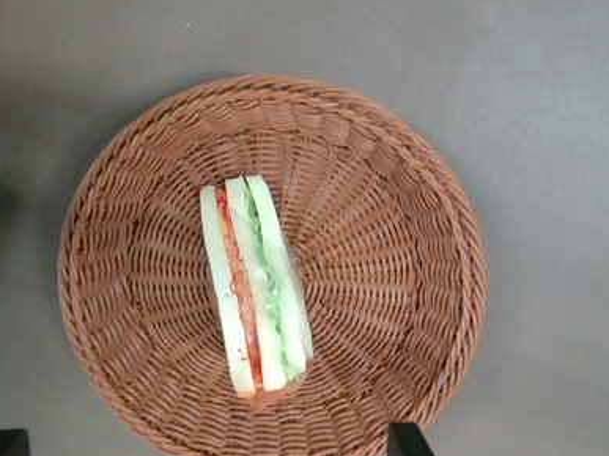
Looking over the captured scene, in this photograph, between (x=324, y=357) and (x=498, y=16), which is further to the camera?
(x=324, y=357)

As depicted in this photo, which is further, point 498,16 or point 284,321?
point 498,16

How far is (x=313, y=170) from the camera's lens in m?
0.43

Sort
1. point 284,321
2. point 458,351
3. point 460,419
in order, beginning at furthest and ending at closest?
point 460,419, point 458,351, point 284,321

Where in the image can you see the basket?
[422, 318]

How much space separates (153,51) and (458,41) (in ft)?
0.71

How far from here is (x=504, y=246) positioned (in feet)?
1.50

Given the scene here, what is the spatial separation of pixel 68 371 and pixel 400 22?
37.5 cm

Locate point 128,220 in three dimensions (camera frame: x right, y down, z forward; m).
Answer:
(-0.129, -0.005, 0.443)

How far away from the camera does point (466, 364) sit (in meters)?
0.42

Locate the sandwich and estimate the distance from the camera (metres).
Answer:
(255, 283), 0.378 metres

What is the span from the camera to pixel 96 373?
0.43m

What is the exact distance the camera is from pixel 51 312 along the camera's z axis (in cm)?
48.3

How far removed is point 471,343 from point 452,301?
3.1 cm

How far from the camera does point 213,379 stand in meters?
0.48

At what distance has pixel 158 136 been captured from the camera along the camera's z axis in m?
0.40

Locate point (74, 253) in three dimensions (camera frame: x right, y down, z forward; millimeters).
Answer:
(-156, 18, 411)

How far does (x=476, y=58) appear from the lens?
16.88 inches

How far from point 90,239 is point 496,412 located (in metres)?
0.34
